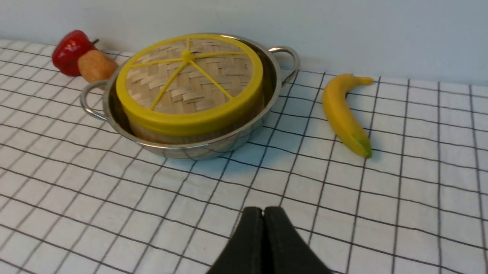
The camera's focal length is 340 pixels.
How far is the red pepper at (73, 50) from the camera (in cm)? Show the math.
Actual size ~ 9.0 cm
Endpoints: (61, 72), (84, 33)
Size in the image = sqrt((84 - 61)**2 + (72 - 33)**2) = 45 px
Depth = focal length * actual size / size in the image = 340 * 9.0 / 45 = 68.0 cm
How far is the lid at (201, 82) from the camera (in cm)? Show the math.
Actual size ~ 21.4 cm
Endpoints: (119, 98), (262, 71)
Size in the image = sqrt((262 - 119)**2 + (98 - 71)**2) = 146 px
Depth = focal length * actual size / size in the image = 340 * 21.4 / 146 = 49.8 cm
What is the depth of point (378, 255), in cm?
40.4
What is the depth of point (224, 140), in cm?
47.0
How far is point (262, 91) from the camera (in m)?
0.521
